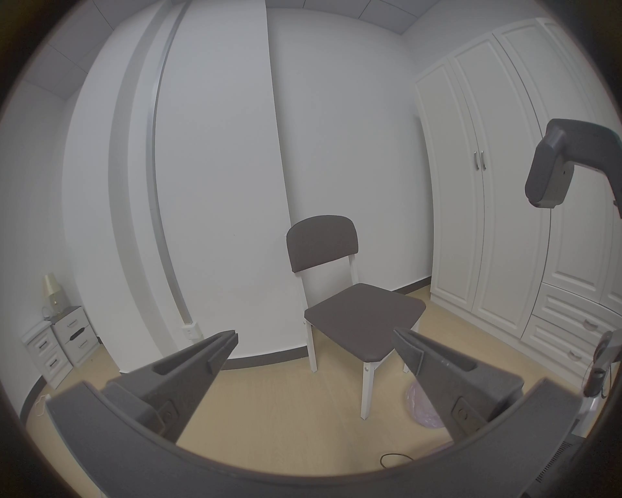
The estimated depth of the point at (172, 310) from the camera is 0.678 m.
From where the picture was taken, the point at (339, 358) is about 0.872 m away.
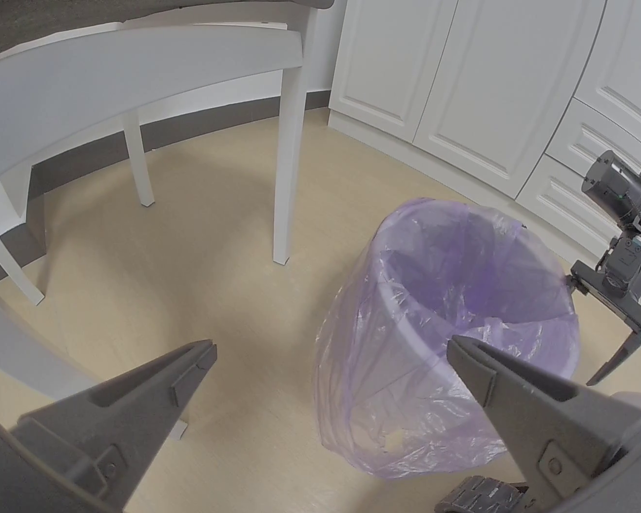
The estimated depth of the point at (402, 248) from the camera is 0.239 m.
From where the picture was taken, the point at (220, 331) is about 0.379 m away.
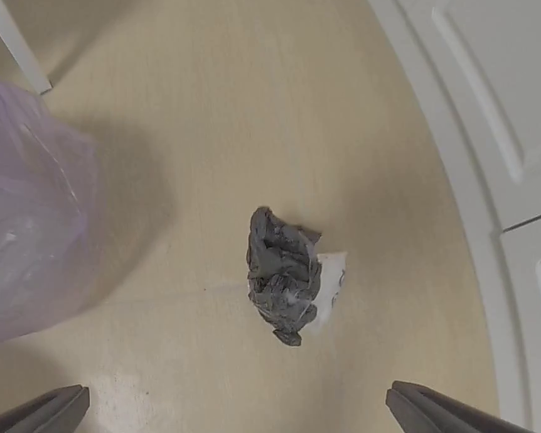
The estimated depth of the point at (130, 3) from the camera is 0.537 m.
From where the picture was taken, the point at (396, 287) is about 0.444 m away.
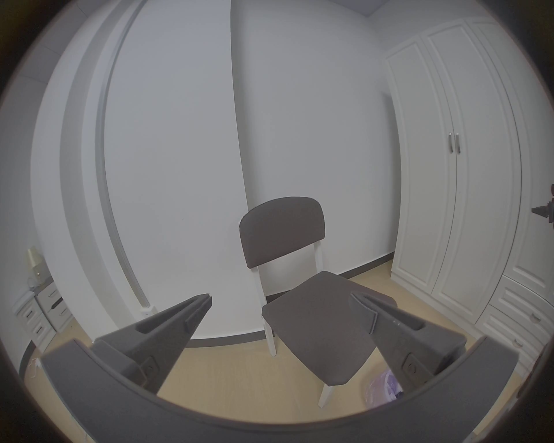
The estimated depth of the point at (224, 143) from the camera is 0.504 m.
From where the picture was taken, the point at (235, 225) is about 0.587 m away.
